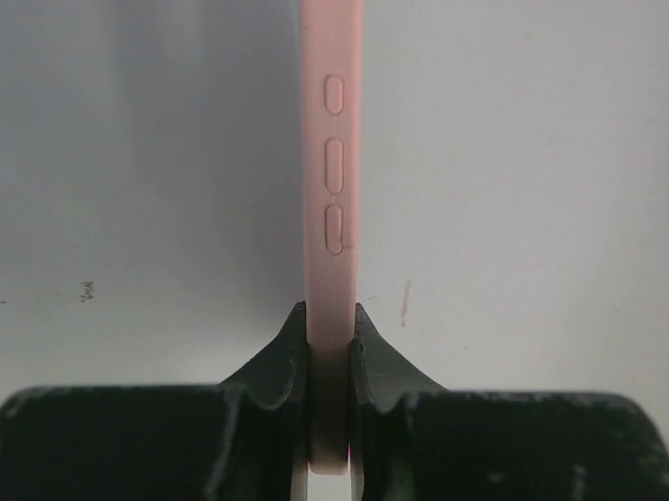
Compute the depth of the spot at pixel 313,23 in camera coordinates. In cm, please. 7.7 centimetres
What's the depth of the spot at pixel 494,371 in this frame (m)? 0.251 metres
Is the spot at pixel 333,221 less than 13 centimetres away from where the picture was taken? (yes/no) yes
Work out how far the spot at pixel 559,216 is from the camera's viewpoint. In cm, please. 23.4 centimetres
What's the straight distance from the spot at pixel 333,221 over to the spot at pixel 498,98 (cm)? 14.5 centimetres
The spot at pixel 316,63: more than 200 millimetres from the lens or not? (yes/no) no
